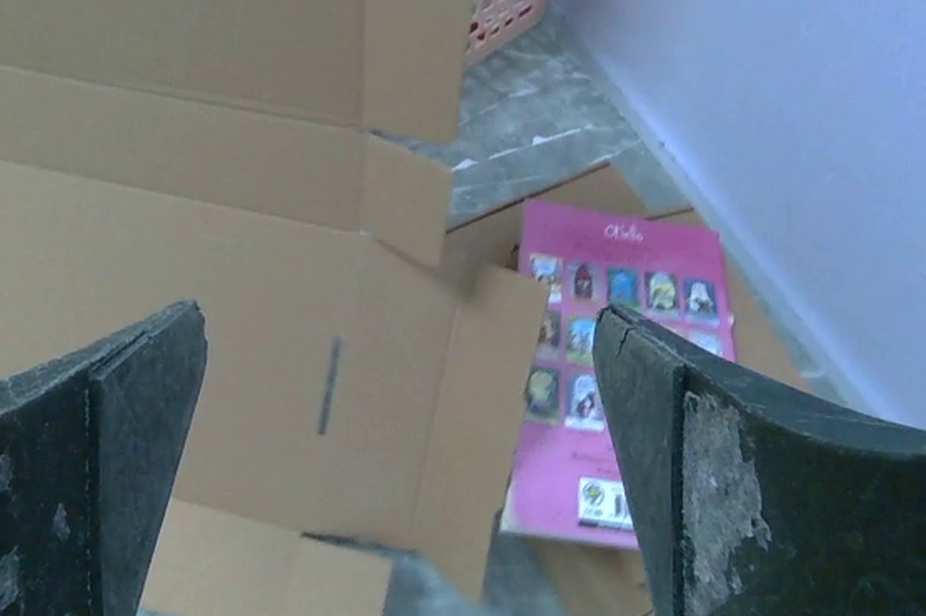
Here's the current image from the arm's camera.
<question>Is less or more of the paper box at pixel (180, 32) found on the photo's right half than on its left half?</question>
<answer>less</answer>
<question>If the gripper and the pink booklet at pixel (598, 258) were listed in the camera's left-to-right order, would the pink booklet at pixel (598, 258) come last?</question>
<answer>yes</answer>
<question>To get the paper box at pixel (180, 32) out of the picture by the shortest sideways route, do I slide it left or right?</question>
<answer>left</answer>
